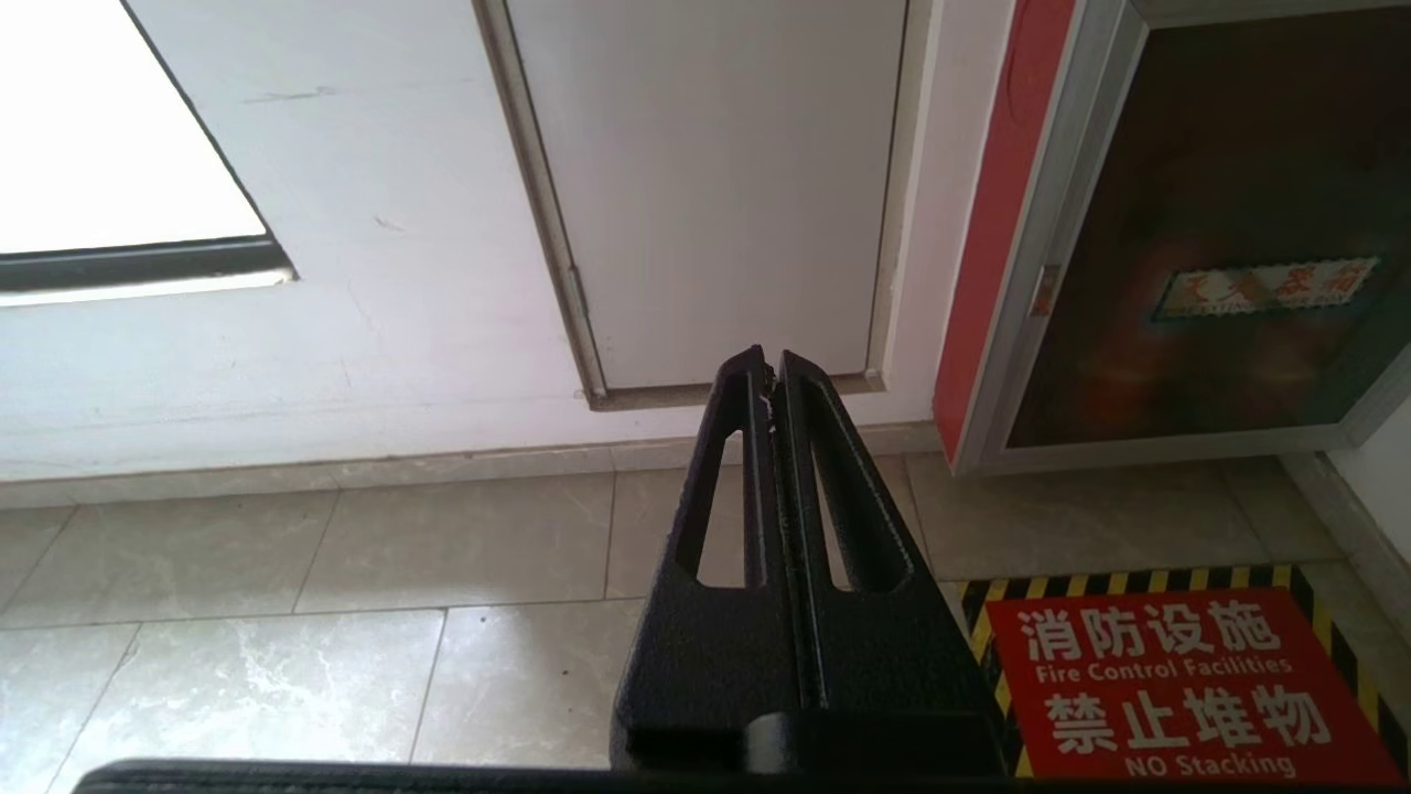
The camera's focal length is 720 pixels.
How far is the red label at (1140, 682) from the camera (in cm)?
110.0
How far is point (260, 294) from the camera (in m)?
1.198
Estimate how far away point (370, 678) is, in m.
1.272
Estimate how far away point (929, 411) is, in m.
1.430
